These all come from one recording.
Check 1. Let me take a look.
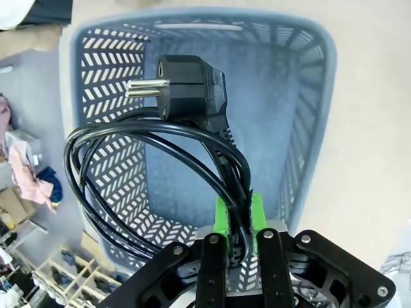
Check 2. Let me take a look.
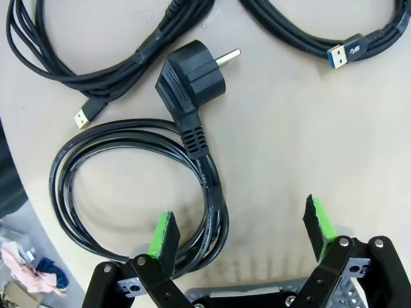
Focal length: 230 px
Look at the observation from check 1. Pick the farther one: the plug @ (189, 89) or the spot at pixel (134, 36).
The spot at pixel (134, 36).
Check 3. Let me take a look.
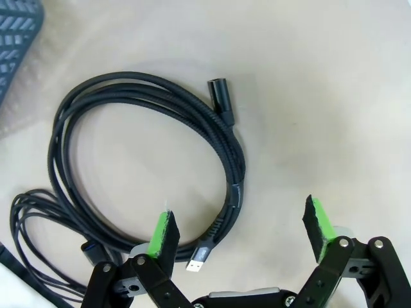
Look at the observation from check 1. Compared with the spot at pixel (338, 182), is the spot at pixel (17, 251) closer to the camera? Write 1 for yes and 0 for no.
0
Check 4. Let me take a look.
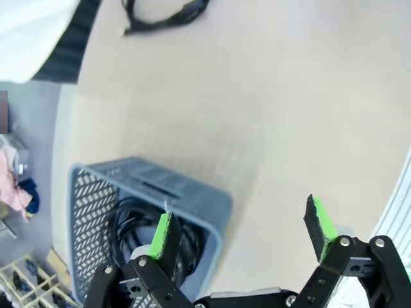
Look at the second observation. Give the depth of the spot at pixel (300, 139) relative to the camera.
16.6 cm.
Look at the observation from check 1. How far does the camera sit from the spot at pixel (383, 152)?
24.3 cm.
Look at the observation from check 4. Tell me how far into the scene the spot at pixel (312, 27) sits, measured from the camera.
27.3 cm.
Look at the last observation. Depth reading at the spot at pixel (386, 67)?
25.0 cm.
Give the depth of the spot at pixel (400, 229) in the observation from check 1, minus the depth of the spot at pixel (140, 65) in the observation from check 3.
11.5 cm.
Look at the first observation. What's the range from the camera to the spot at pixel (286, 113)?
26.6 cm.
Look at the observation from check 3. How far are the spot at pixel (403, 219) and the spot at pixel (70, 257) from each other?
40.0 cm.
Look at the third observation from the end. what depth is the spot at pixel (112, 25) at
14.3 cm.
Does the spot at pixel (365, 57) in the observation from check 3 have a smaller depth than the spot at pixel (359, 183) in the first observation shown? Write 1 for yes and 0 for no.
1
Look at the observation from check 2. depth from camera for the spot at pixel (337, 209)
18.6 cm.
